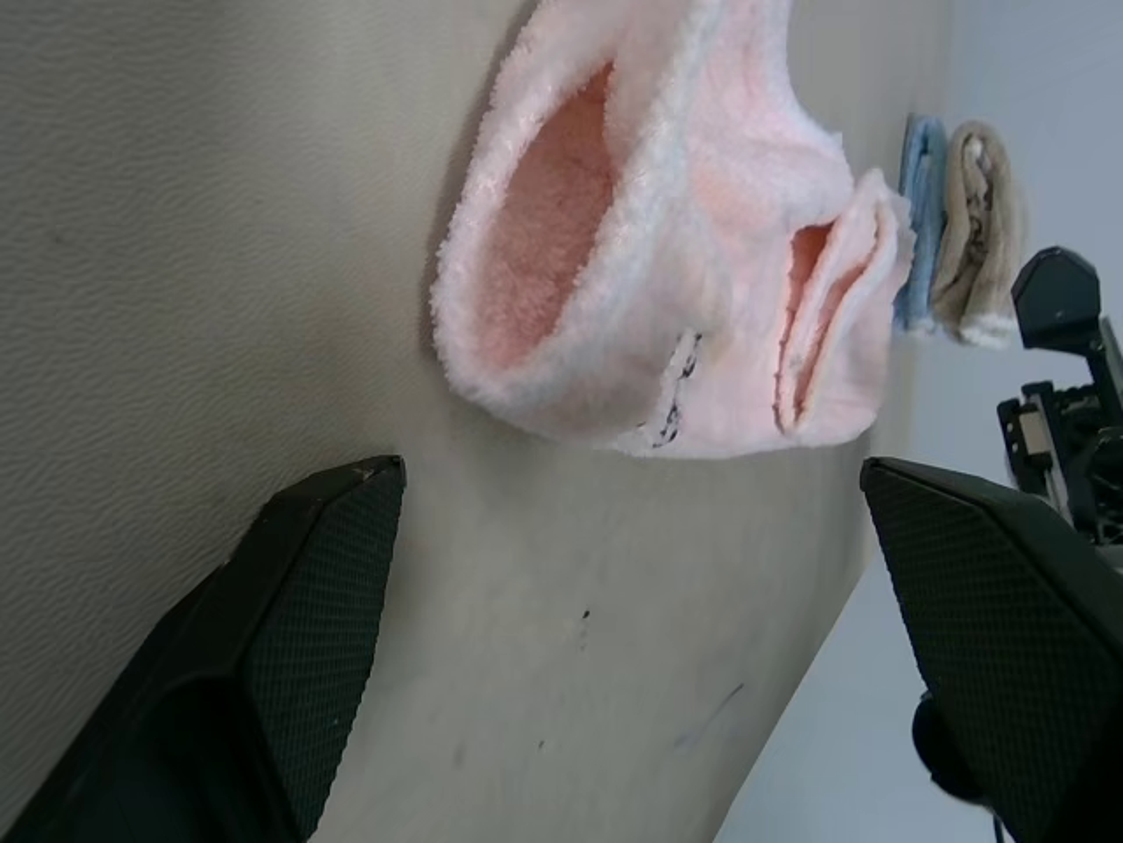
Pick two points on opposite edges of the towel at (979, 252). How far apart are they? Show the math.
True size ≈ 14.8 cm
Edge pixels: (971, 343), (992, 128)
Apparent size = √((992 − 971)² + (343 − 128)²) = 216 px
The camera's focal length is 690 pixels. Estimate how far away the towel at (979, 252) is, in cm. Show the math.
Distance = focal length × true size ÷ apparent size = 690 × 14.8 ÷ 216 = 47.3 cm
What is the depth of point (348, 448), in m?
0.094
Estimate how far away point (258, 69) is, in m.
0.076
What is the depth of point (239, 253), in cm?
7.7
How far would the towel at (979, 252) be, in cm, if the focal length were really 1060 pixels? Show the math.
Distance = focal length × true size ÷ apparent size = 1060 × 14.8 ÷ 216 = 72.6 cm
